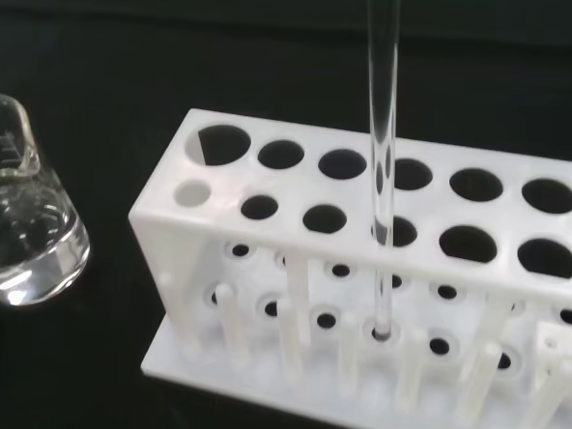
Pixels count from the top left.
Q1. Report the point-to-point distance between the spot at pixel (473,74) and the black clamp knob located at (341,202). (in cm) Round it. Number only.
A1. Not found.

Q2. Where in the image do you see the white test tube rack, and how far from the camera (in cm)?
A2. (165,247), 26cm

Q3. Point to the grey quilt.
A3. Grey quilt not found.

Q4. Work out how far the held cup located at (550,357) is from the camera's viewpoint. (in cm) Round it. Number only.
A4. Not in frame.

